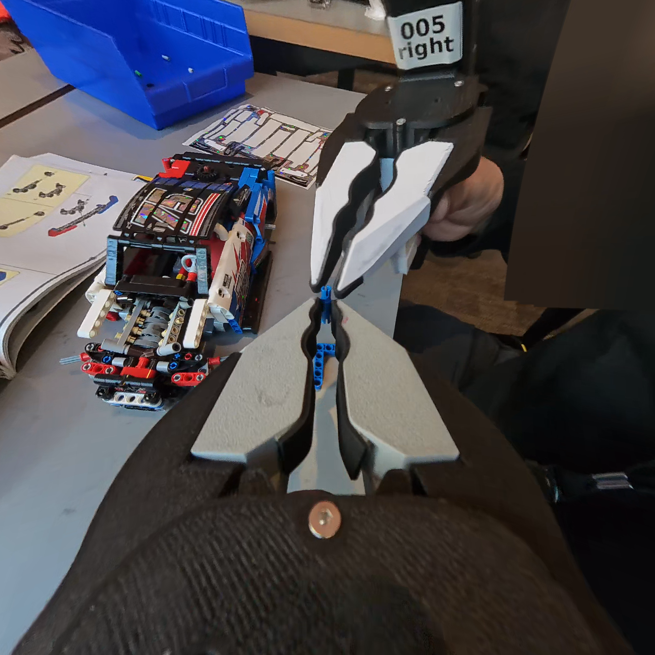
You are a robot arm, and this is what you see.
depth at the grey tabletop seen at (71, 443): 19.4 centimetres.
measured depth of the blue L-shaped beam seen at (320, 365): 23.1 centimetres.
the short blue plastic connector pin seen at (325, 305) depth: 13.6 centimetres.
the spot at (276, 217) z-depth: 33.1 centimetres.
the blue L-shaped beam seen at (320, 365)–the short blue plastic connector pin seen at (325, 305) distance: 10.5 centimetres.
